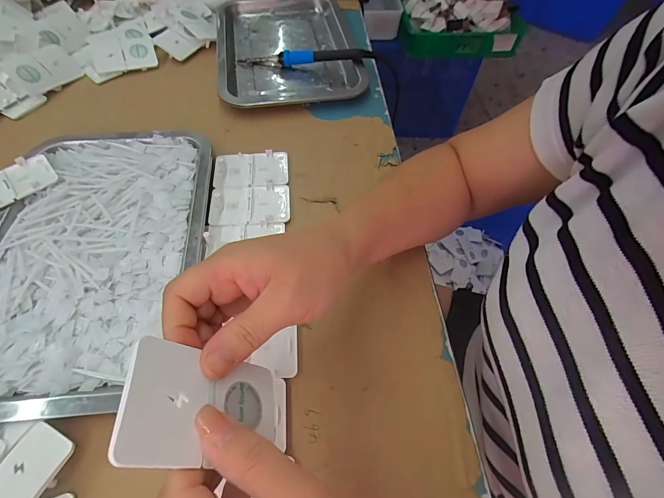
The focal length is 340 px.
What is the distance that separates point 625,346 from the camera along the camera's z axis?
189mm

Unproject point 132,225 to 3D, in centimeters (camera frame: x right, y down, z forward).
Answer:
(-20.5, -2.4, 33.9)

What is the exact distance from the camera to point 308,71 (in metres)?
0.51

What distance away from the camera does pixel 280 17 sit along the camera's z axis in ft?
2.02

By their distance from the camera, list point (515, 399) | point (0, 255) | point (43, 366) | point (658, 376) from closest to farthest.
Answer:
point (658, 376)
point (515, 399)
point (43, 366)
point (0, 255)

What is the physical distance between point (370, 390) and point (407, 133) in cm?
151.4

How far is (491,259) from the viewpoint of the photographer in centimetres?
108.6

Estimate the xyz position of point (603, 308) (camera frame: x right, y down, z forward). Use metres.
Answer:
(0.149, 0.032, 0.197)

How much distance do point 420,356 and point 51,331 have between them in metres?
0.32

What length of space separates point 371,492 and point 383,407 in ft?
0.18

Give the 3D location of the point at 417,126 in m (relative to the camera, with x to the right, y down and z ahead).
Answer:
(0.393, -0.574, 1.587)

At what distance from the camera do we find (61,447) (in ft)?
0.76

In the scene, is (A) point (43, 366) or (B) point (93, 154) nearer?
(A) point (43, 366)

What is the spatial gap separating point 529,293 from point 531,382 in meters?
0.06

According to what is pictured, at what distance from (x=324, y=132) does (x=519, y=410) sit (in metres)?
0.36

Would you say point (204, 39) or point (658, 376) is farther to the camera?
point (204, 39)

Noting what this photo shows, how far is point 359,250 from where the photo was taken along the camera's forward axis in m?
0.22

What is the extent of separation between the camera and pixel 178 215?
34.6 centimetres

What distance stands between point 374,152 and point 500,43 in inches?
45.06

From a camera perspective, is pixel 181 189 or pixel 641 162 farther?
pixel 181 189

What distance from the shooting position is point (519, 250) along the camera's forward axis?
10.14 inches

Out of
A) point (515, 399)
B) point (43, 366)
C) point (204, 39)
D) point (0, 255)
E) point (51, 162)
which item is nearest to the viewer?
point (515, 399)

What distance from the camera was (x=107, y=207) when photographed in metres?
0.35
